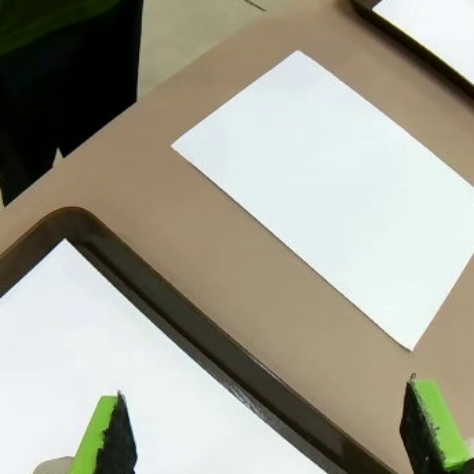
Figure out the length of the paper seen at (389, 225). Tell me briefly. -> Somewhere around 11.6 inches.
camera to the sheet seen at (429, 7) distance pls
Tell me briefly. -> The sheet seen at (429, 7) sits about 25.4 inches away.
